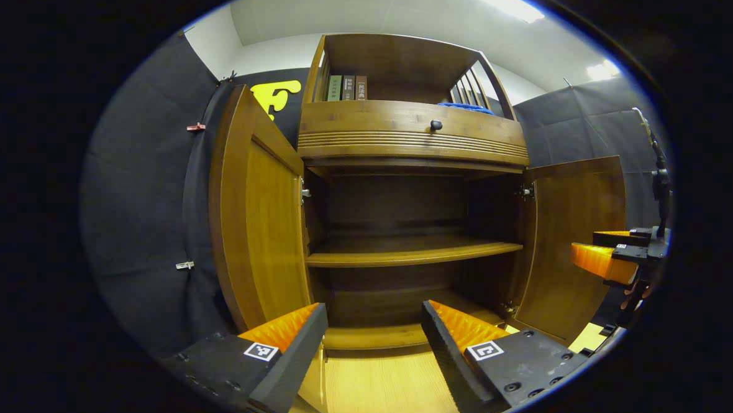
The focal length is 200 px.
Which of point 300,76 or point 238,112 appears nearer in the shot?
point 238,112

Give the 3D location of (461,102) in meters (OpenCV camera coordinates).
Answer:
(0.442, -0.566, 0.744)

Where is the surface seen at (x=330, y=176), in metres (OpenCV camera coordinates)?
(-0.122, -0.114, 0.663)

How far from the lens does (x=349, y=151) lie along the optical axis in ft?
1.214

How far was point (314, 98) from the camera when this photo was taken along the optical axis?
1.611ft

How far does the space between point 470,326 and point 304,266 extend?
1.036ft

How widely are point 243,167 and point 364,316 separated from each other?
0.646 meters

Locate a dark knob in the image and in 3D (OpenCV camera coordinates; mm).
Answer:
[435, 124], at (141, -192, 360)

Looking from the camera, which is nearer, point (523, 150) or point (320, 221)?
point (523, 150)

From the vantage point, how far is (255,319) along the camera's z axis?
0.359 feet

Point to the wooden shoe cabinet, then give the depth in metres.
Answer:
(412, 140), 0.378 metres

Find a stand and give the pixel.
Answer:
(659, 182)

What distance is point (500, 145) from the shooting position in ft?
1.252

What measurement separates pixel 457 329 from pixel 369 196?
2.137 feet

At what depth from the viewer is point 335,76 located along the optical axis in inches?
23.30

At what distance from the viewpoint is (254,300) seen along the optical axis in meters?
0.117

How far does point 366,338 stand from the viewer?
0.447 metres

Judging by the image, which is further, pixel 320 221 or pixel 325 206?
pixel 325 206

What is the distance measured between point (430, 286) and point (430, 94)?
0.999 meters

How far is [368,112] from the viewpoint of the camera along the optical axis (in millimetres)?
379
